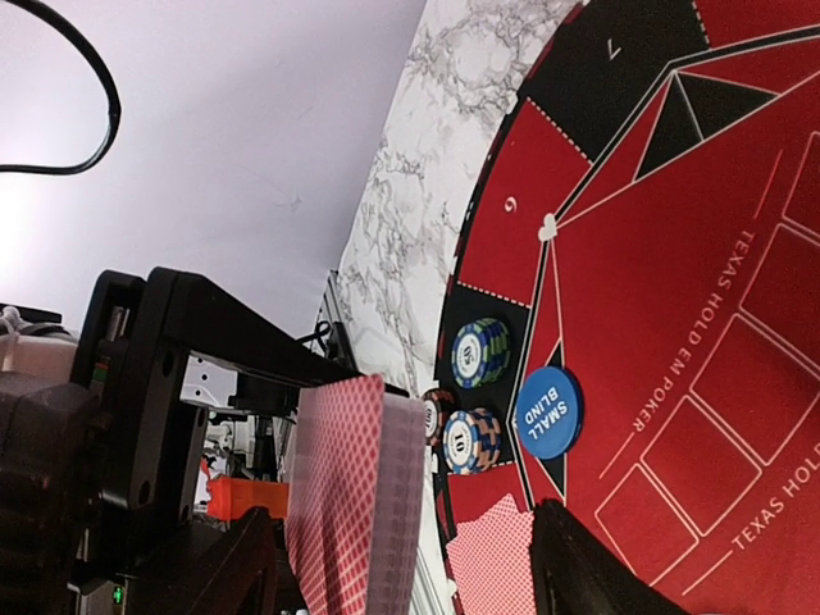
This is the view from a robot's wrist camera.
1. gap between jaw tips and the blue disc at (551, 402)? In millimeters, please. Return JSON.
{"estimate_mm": 141}
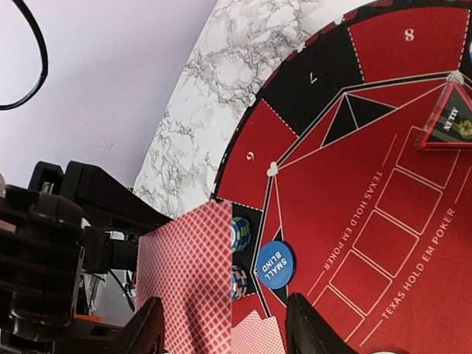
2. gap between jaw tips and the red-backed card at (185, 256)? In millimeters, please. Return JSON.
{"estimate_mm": 28}
